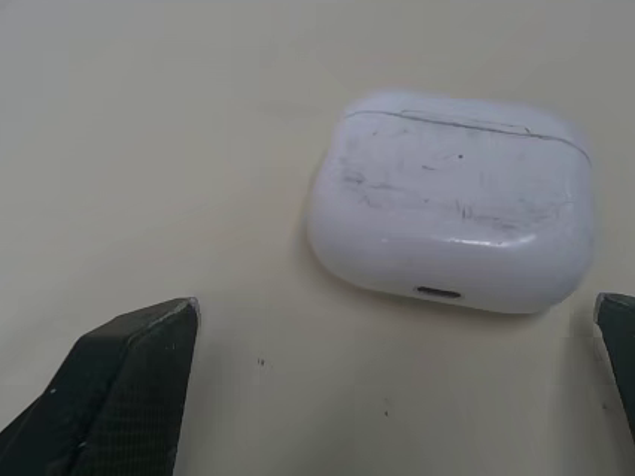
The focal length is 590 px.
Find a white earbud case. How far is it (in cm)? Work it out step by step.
Pixel: (452, 202)
Edges: (313, 182), (594, 221)
Apparent span = sqrt((594 - 313)^2 + (221 - 182)^2) = 284 px
Physical span: about 4.9 cm
Distance = focal length * physical span / apparent span = 590 * 4.9 / 284 = 10.2 cm
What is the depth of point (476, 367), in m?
0.108
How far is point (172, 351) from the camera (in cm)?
8.6
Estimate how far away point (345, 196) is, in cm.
10.1
